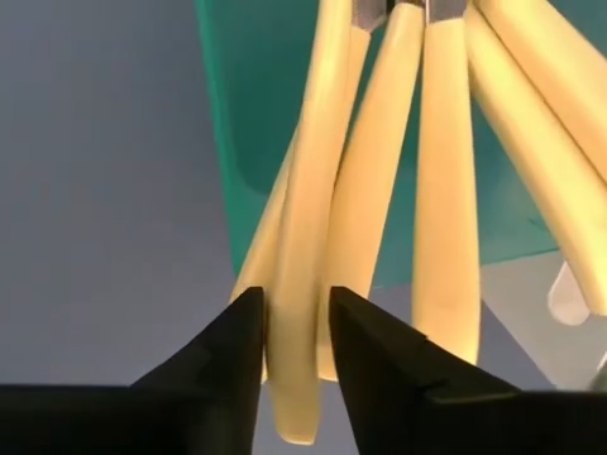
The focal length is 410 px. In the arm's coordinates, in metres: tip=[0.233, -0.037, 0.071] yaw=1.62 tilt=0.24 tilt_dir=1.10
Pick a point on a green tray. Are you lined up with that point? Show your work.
Green tray: pixel (257, 32)
Where the gripper would land: (294, 303)
Error right in the image ≈ 0.007 m, ignoring height (the point only appears left of the landing spot because of the viewpoint)
Error up in the image ≈ 0.064 m
Image right, in the arm's axes = (cos(yaw), sin(yaw)) = (cos(1.62), sin(1.62)) = (-0.049, 0.999)
Image up, in the arm's axes = (-sin(yaw), cos(yaw)) = (-0.999, -0.049)
Move = error right × image right + error up × image up = 0.007 × (-0.049, 0.999) + 0.064 × (-0.999, -0.049) = (-0.064, 0.004) m
New position = tip + move = (0.233, -0.037) + (-0.064, 0.004) = (0.169, -0.033) m
Length of the move = √((-0.064)² + 0.004²) = 0.064 m
Lined up (within 0.02 m)? 0.064 ≥ 0.02, so no
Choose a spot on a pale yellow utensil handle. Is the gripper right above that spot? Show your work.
Pale yellow utensil handle: pixel (445, 229)
Where the gripper would land: (294, 303)
Error right in the image ≈ 0.049 m
Error up in the image ≈ 0.012 m
Image right, in the arm's axes = (cos(yaw), sin(yaw)) = (cos(1.62), sin(1.62)) = (-0.049, 0.999)
Image up, in the arm's axes = (-sin(yaw), cos(yaw)) = (-0.999, -0.049)
Move = error right × image right + error up × image up = 0.049 × (-0.049, 0.999) + 0.012 × (-0.999, -0.049) = (-0.014, 0.048) m
New position = tip + move = (0.233, -0.037) + (-0.014, 0.048) = (0.219, 0.011) m
Length of the move = √((-0.014)² + 0.048²) = 0.050 m
Lined up (within 0.02 m)? 0.050 ≥ 0.02, so no
